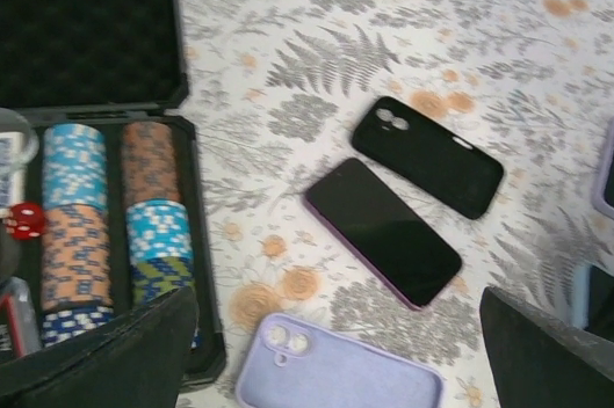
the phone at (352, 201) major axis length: 0.144 meters.
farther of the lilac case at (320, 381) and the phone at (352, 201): The phone.
